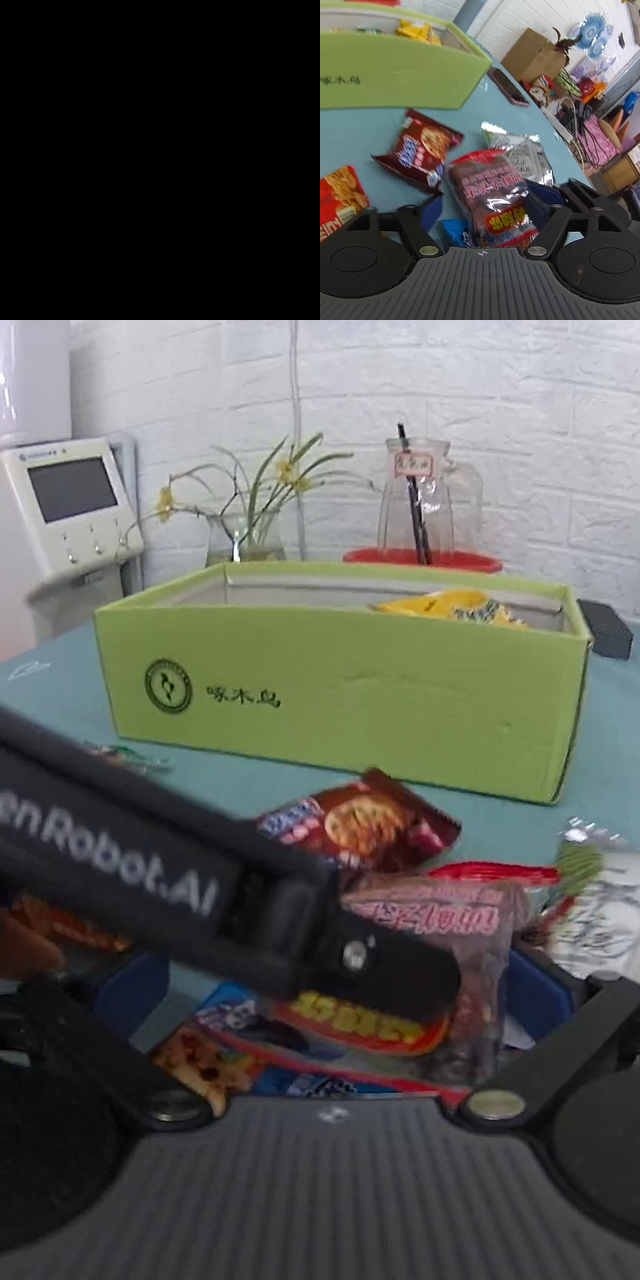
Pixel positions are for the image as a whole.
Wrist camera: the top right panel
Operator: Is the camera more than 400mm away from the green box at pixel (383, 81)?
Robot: no
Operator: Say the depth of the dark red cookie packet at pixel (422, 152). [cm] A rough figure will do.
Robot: 16cm
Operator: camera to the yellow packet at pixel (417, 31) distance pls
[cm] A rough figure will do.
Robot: 19cm
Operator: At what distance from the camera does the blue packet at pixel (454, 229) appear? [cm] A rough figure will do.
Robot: 14cm
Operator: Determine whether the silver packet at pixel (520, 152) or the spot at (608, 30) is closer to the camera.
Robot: the silver packet at pixel (520, 152)
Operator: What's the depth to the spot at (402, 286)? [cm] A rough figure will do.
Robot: 4cm
